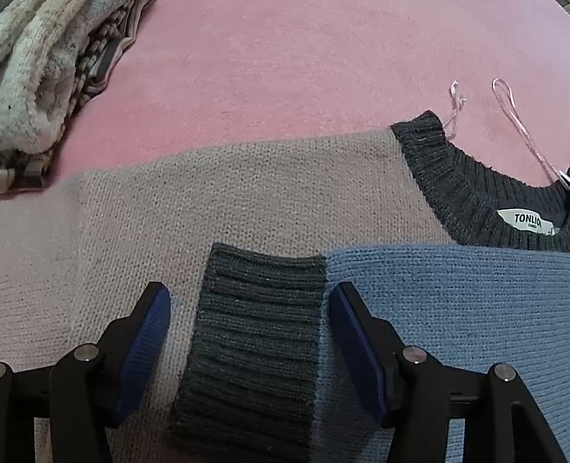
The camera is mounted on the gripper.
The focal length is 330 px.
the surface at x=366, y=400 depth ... 76 mm
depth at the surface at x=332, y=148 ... 138 mm
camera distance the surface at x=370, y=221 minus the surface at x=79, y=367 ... 63 mm
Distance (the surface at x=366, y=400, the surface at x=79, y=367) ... 72 mm
